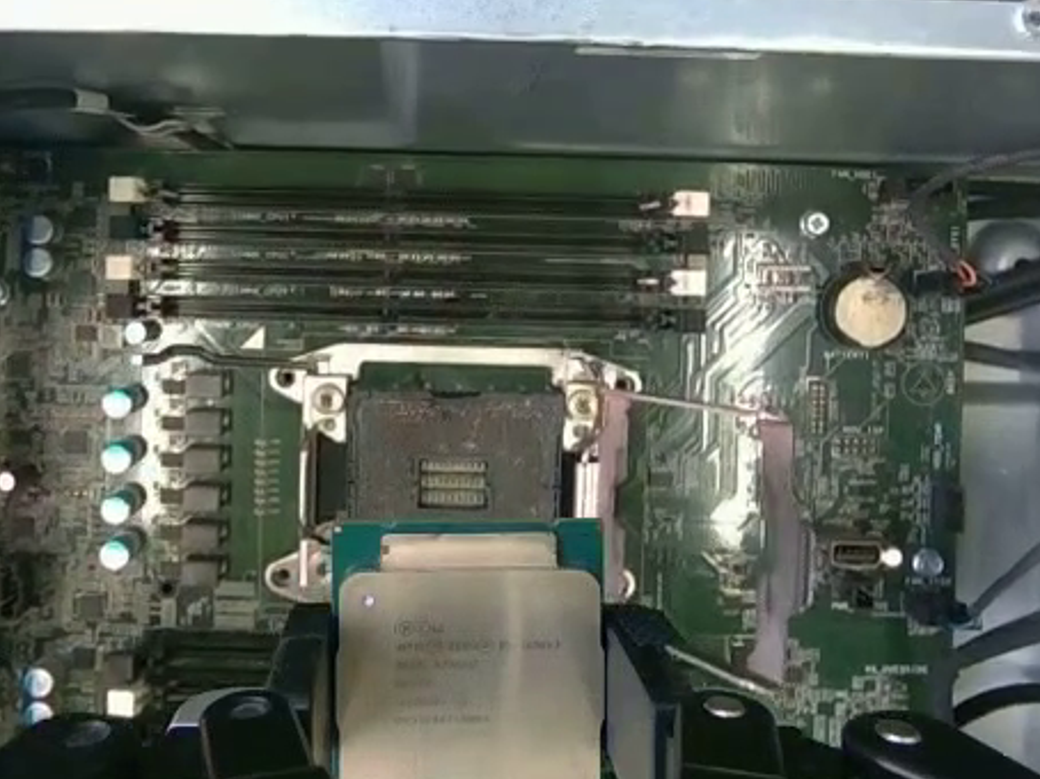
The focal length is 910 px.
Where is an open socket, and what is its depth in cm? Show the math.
Pixel: (452, 466)
Edges: (301, 473), (626, 473)
Size in the image = 626 − 301 = 325 px
Physical size ≈ 9.0 cm
Distance from the camera = focal length × physical size ÷ size in the image = 910 × 9.0 ÷ 325 = 25.2 cm
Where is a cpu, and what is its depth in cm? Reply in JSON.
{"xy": [463, 674], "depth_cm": 14.6}
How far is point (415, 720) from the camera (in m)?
0.146
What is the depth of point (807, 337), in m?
0.254
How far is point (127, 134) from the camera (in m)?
0.240
